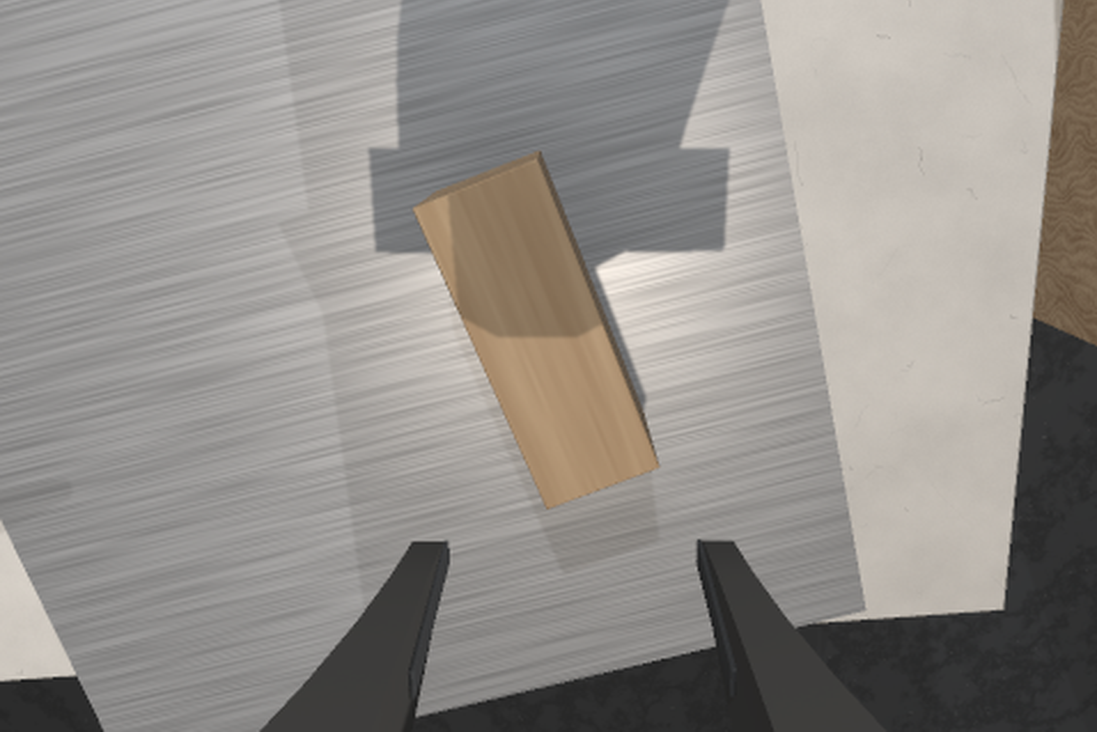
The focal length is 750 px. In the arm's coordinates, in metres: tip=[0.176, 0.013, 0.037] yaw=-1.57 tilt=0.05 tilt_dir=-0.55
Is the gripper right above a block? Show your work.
Block: pixel (538, 329)
Where the gripper would land: (564, 350)
Gap right in the picture ≈ -0.009 m
Gap up in the picture ≈ 0.007 m
Picture right, in the arm's axes = (cos(yaw), sin(yaw)) = (cos(-1.57), sin(-1.57)) = (0.001, -1.000)
Picture up, in the arm's axes = (-sin(yaw), cos(yaw)) = (1.000, 0.001)
Move = gap right × picture right + gap up × picture up = -0.009 × (0.001, -1.000) + 0.007 × (1.000, 0.001) = (0.007, 0.009) m
Target = tip + move = (0.176, 0.013) + (0.007, 0.009) = (0.183, 0.022) m
Distance to move = √(0.007² + 0.009²) = 0.011 m
Lined up (within 0.02 m)? 0.011 < 0.02, so yes
